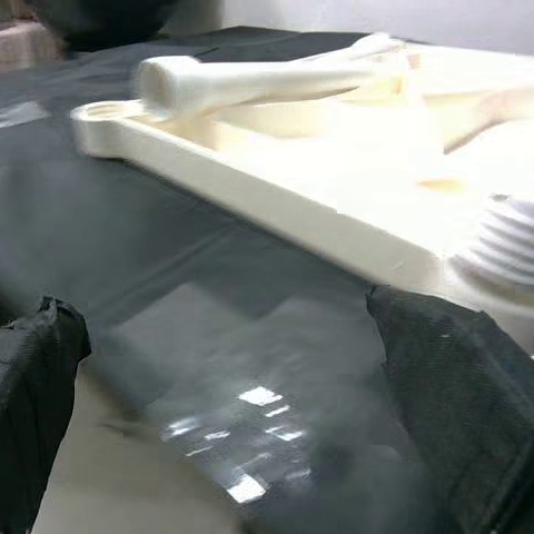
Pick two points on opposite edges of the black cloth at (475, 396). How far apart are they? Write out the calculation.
Actual span ≈ 3.8 cm
Opposite edges: (424, 296), (529, 501)
Apparent span = √((529 - 424)² + (501 - 296)²) = 230 px
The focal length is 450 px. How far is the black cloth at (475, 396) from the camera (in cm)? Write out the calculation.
Depth = focal length · actual span / apparent span = 450 · 3.8 / 230 = 7.4 cm
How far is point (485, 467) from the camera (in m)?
0.07
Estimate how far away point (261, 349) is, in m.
0.23
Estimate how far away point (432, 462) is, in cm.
8.1
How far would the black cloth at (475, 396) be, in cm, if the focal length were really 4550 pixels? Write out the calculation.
Depth = focal length · actual span / apparent span = 4550 · 3.8 / 230 = 75.2 cm
